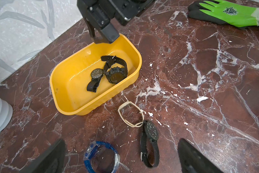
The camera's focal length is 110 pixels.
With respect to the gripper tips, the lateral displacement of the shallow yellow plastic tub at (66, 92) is 173 millimeters to the left.
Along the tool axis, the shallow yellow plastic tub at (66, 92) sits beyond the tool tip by 236 millimeters.
